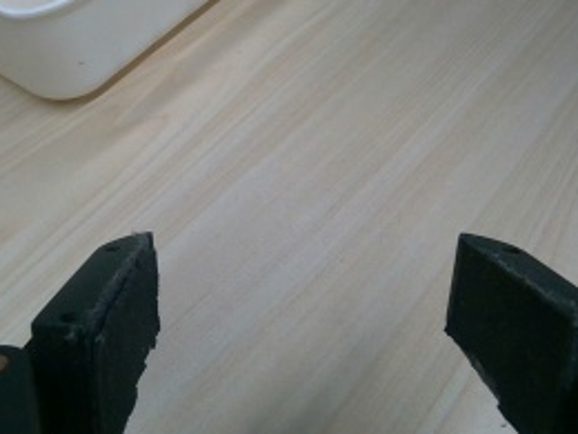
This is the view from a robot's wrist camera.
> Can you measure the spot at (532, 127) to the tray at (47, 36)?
Approx. 20.0 centimeters
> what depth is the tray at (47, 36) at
Approx. 17.9 centimeters
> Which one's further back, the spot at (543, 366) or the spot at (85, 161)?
The spot at (85, 161)
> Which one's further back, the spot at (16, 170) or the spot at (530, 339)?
The spot at (16, 170)
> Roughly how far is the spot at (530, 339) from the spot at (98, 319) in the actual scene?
Approx. 6.8 centimeters
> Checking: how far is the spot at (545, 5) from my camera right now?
Approx. 26.2 centimeters
